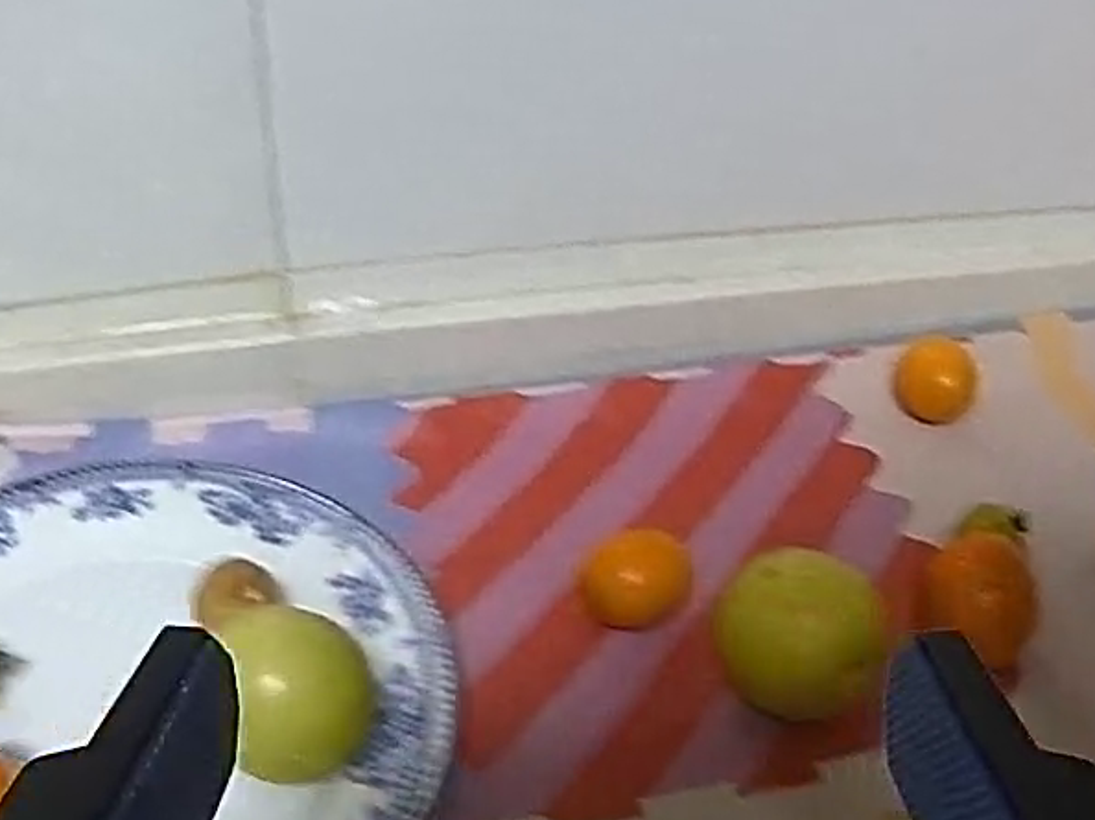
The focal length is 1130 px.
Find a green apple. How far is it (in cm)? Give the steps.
Position in the image: (804, 627)
Edge pixels: (800, 550), (800, 719)
Span in the image = 719 − 550 = 169 px
True span ≈ 4.8 cm
Depth = focal length × true span / span in the image = 1130 × 4.8 / 169 = 32.1 cm
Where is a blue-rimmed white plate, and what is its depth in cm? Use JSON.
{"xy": [67, 568], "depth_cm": 35.7}
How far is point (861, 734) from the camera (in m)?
0.313
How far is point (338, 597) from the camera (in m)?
0.347
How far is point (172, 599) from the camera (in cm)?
34.9
